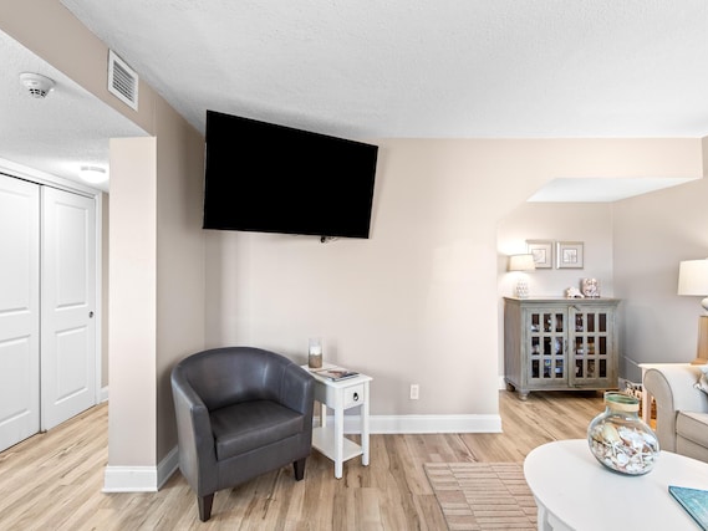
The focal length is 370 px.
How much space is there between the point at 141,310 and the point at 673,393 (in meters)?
3.14

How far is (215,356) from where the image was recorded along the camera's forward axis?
97.0 inches

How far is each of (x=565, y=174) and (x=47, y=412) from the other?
455cm

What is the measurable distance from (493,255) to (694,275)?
134 centimetres

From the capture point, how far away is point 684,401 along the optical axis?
2.03 m

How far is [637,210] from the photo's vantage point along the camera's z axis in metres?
3.50

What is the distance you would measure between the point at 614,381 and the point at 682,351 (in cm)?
63

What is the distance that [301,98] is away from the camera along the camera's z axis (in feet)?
7.51

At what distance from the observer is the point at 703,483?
1.35 meters

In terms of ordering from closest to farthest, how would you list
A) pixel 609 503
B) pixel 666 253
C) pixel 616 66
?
pixel 609 503 → pixel 616 66 → pixel 666 253

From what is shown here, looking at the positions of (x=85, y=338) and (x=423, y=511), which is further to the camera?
(x=85, y=338)

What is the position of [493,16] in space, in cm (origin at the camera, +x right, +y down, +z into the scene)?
(59, -104, 151)

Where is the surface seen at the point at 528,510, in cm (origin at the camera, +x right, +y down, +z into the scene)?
(93, 131, 192)

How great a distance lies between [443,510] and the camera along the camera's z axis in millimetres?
1943

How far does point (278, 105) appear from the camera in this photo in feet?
7.78

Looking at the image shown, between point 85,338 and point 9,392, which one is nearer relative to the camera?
point 9,392

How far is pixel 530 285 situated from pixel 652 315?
1078 millimetres

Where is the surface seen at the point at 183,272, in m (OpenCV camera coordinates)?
(-1.17, 0.05, 2.57)

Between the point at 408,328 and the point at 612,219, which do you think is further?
the point at 612,219

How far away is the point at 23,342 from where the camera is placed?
2798 millimetres

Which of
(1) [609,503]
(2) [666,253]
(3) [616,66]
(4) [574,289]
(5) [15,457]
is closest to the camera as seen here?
(1) [609,503]

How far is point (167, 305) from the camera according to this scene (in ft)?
7.65

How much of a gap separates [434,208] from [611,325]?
2.15 metres
